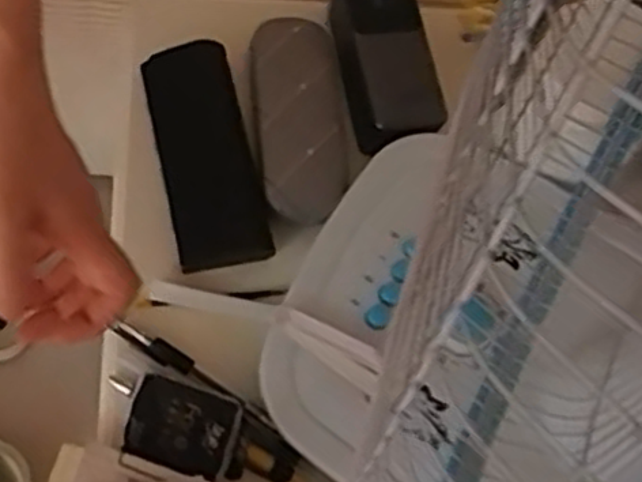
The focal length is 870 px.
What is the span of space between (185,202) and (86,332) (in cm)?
22.1

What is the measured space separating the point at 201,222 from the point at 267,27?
0.516 ft

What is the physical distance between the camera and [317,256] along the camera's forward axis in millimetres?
591

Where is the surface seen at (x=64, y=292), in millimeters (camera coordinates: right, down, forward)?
(-121, 24, 406)

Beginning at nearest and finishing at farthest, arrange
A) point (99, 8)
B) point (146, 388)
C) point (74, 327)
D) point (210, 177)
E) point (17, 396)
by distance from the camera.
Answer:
1. point (74, 327)
2. point (146, 388)
3. point (210, 177)
4. point (99, 8)
5. point (17, 396)

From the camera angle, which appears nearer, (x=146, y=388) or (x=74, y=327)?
(x=74, y=327)

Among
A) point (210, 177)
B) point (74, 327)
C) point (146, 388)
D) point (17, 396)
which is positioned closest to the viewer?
point (74, 327)

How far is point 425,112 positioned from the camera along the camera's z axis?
24.46 inches

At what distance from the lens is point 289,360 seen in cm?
54.4

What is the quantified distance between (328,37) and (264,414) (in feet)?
0.889

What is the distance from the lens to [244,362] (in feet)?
1.892

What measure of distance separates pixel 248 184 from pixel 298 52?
0.352ft

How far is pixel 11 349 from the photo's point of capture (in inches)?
40.14

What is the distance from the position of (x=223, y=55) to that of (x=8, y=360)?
0.618 m

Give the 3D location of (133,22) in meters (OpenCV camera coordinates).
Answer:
(-0.143, -0.167, 0.648)

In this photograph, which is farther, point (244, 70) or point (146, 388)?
point (244, 70)

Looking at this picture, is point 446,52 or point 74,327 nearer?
point 74,327

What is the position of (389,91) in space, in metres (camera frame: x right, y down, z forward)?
(0.048, -0.106, 0.623)

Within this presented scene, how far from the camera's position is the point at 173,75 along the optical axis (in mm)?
620

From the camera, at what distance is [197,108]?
61.2 centimetres

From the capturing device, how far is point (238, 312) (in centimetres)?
58.6

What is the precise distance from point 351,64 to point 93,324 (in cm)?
31.7

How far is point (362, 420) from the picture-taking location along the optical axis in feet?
1.773
